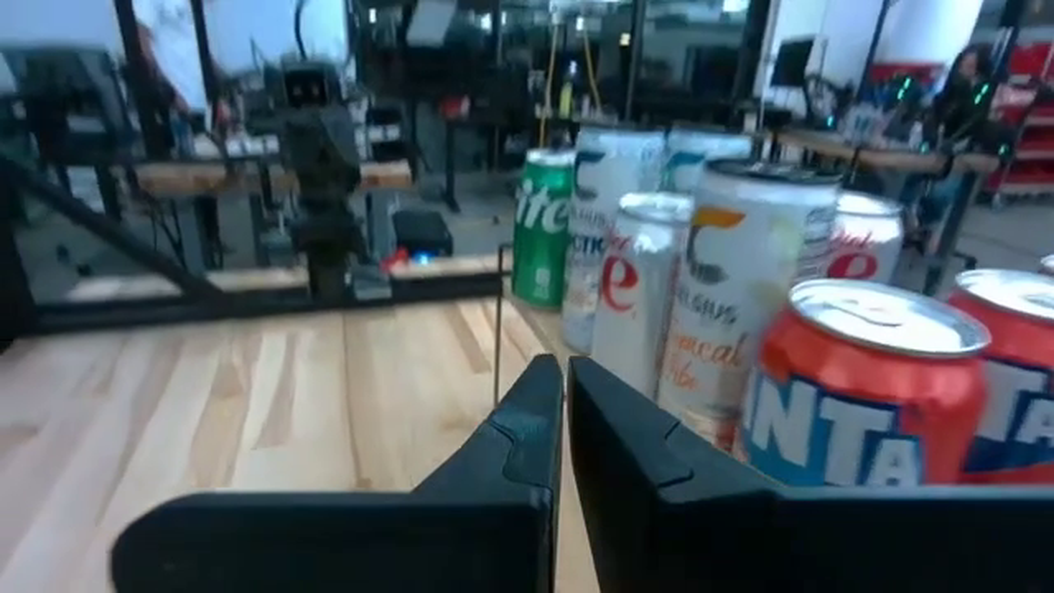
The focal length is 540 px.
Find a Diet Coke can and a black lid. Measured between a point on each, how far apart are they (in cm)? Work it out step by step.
Diet Coke can: at (649, 231), depth ≈ 27.0 cm
Black lid: at (755, 170), depth ≈ 20.9 cm
Offset in the image plane ≈ 3.2 cm
Depth offset = 27.0 - 20.9 = 6.1 cm
Total distance = √(offset in the image plane² + depth offset²) = √(3.2² + 6.1²) = 6.9 cm
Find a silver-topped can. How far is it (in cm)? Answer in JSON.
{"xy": [620, 154], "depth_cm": 32.7}
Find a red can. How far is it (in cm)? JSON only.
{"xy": [865, 387], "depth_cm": 15.3}
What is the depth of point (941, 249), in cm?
296.4
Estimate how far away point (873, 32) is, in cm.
337.4
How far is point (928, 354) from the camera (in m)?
0.150
